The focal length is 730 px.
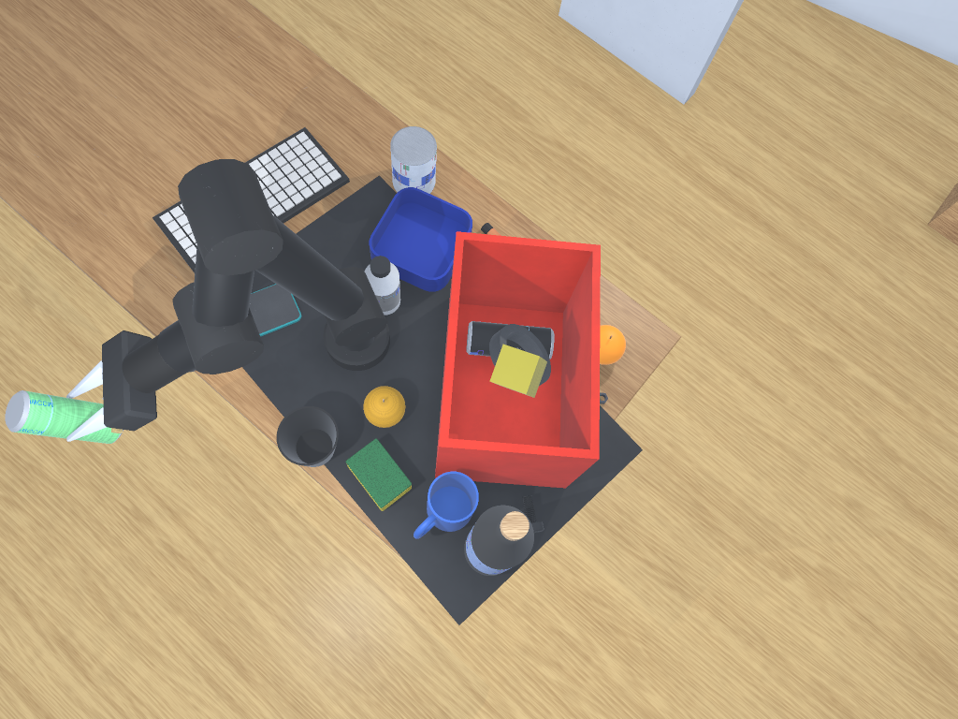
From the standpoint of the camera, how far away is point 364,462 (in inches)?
42.08

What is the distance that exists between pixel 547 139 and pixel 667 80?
0.46 metres

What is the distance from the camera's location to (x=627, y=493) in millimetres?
2038

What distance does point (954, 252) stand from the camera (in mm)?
2387

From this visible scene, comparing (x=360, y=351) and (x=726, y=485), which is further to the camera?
(x=726, y=485)

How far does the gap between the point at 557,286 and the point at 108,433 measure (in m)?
0.67

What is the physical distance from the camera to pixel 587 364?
3.212ft

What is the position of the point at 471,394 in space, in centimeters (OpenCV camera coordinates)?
(-1.1, 5.5, 115.2)

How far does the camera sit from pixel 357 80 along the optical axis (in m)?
2.43

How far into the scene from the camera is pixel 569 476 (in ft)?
3.38

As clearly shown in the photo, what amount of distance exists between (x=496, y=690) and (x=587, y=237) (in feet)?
4.37

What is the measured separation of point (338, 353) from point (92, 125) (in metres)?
0.61

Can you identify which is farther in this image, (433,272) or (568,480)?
(433,272)

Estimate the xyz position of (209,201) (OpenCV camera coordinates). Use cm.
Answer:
(-25.5, -14.9, 69.1)

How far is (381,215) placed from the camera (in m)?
1.25

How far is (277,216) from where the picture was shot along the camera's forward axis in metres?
1.22

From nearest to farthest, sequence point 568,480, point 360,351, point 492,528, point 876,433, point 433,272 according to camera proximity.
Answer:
point 492,528 → point 568,480 → point 360,351 → point 433,272 → point 876,433
